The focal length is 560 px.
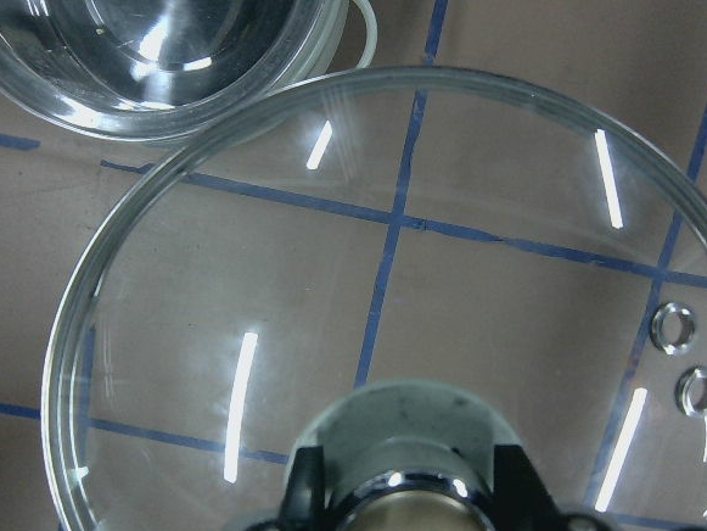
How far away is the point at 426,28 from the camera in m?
0.45

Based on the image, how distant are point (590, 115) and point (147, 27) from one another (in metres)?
0.34

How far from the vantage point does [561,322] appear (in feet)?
1.60

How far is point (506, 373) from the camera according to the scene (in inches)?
19.58

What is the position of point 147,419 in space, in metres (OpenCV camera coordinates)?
(-0.159, 0.119, 0.440)

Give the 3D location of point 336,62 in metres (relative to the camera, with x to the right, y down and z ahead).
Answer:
(-0.014, -0.162, 0.451)

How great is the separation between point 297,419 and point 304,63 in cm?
27.1

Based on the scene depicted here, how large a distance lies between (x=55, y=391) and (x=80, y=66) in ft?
0.93

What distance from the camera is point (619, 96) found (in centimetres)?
45.3

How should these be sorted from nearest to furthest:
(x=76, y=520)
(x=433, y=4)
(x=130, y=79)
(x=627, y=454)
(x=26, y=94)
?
1. (x=76, y=520)
2. (x=26, y=94)
3. (x=130, y=79)
4. (x=433, y=4)
5. (x=627, y=454)

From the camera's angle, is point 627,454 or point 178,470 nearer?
point 178,470

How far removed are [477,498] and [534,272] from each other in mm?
378

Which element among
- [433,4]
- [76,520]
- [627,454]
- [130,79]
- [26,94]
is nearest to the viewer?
[76,520]

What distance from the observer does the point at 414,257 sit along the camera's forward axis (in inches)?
18.93

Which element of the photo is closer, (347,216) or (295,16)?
(295,16)

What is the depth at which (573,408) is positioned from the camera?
0.50 meters

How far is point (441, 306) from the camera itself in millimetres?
488

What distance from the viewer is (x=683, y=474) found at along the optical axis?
1.489ft

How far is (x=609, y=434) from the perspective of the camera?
487 millimetres

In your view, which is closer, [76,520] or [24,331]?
[76,520]

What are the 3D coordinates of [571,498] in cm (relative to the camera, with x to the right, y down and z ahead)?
(19.4, 20.8, 49.3)

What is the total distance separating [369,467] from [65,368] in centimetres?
11.4
